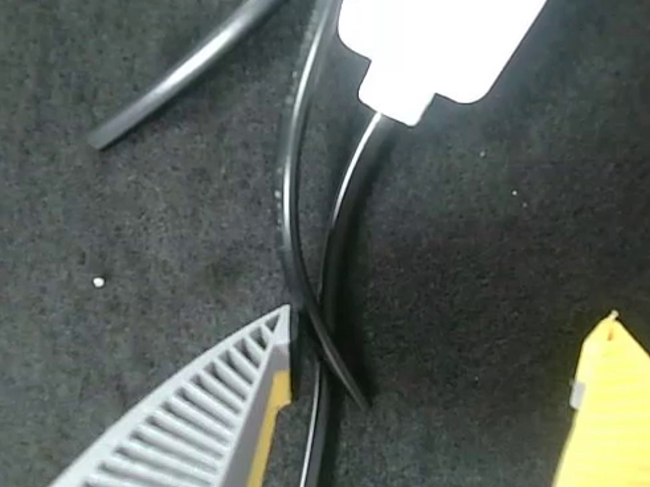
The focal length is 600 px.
**Question:** Estimate the distance from the camera to the point at (359, 236). Reply in plain English.
**Answer:** Relative to the camera, the point at (359, 236) sits at a depth of 4.8 inches.

**Question:** Guess how far the point at (28, 320) is from the lens. Reply in plain English.
**Answer:** From the viewpoint of this photo, the point at (28, 320) is 5.5 inches away.

**Question:** how far away is the point at (479, 416) from the camera in this shot
Reply in plain English.
**Answer:** The scene depth at the point at (479, 416) is 4.9 inches.

**Question:** please estimate depth for the point at (159, 260)
Reply in plain English.
**Answer:** The estimated depth of the point at (159, 260) from the camera is 5.2 inches.

**Question:** Camera distance of the point at (528, 445)? Reply in plain English.
**Answer:** From where the picture was taken, the point at (528, 445) is about 4.8 inches away.

**Question:** Report the depth value at the point at (561, 5). Reply in plain English.
**Answer:** From the lens, the point at (561, 5) is about 4.3 inches away.

**Question:** What depth does the camera see the point at (377, 234) at? Reply in plain English.
**Answer:** From the lens, the point at (377, 234) is about 4.8 inches away.

